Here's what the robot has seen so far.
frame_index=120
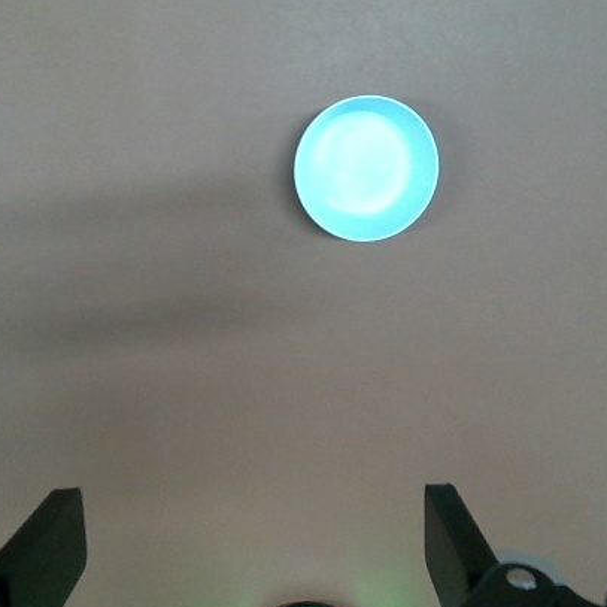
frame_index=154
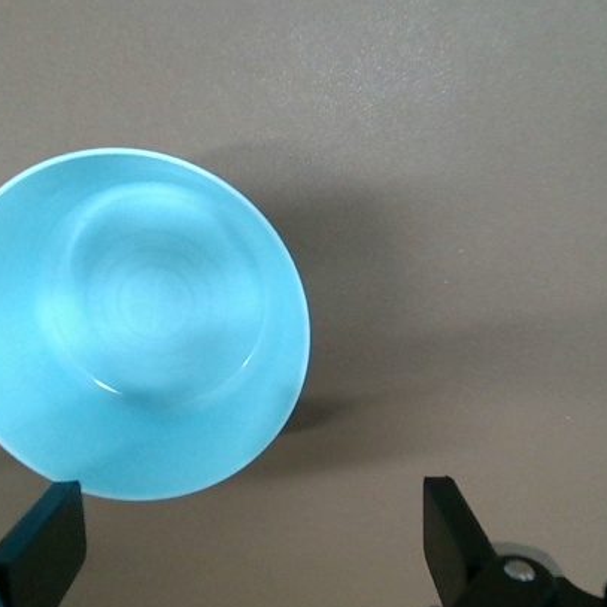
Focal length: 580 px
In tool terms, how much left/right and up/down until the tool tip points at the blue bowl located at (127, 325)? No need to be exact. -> left 6 cm, up 4 cm
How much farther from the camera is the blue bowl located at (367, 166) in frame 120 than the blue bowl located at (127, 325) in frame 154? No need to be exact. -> 28 cm
